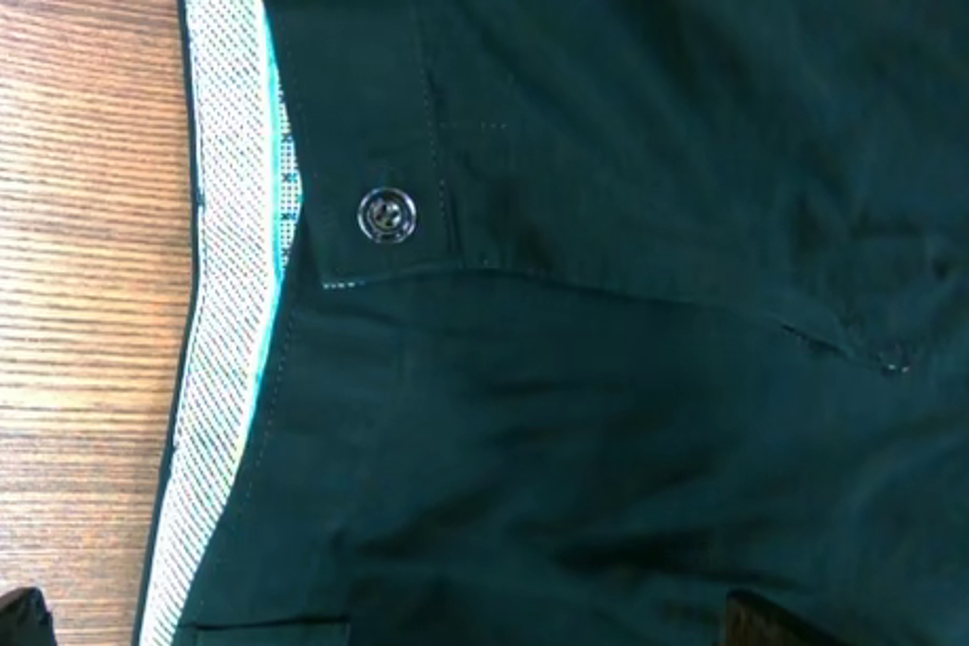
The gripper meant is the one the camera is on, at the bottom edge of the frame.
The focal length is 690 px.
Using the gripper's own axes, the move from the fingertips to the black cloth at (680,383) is 9.8 centimetres right, 2.9 centimetres down and 13.6 centimetres forward.
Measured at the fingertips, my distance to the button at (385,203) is 12.7 centimetres.
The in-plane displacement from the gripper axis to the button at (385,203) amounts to 0.1 centimetres left and 3.3 centimetres up.
